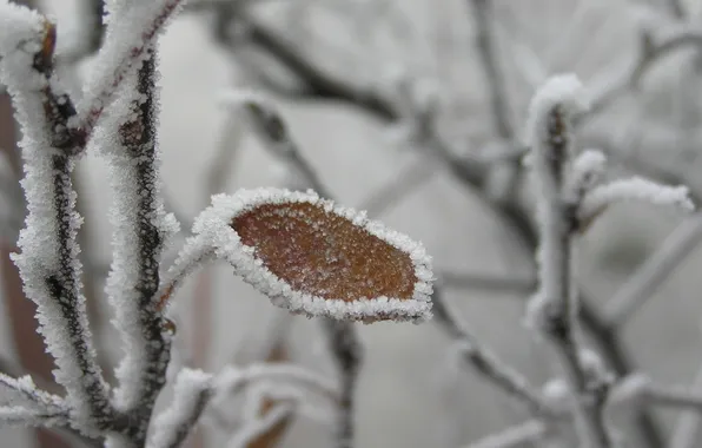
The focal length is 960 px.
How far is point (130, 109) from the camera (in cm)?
12.6
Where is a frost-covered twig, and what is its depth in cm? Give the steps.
Position in the image: (138, 243)
Edge pixels: (141, 441), (145, 52)
Span in pixels = sqrt((145 - 141)^2 + (441 - 52)^2) = 389 px
Real span: about 5.5 cm
Distance = focal length * real span / span in pixels = 960 * 5.5 / 389 = 13.6 cm
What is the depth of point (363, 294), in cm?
13.3
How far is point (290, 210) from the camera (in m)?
0.14
